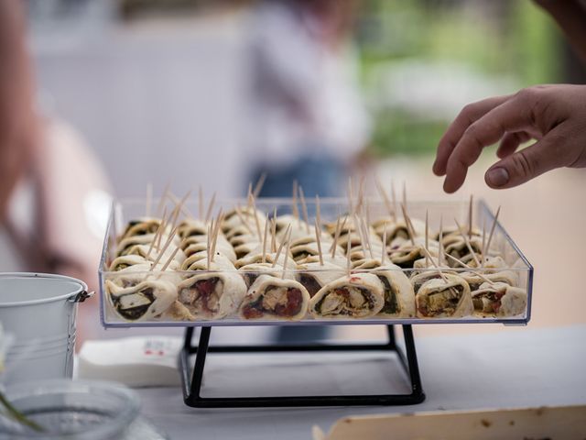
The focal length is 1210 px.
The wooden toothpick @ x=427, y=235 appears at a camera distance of 94.6 cm.
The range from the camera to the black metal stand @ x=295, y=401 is 91.5 cm.
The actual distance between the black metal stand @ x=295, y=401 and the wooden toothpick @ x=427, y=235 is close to 16.5 cm.
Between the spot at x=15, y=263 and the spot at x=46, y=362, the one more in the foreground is the spot at x=46, y=362.
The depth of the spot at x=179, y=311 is 88.3 cm.
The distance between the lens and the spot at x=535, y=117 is 94.4 cm.
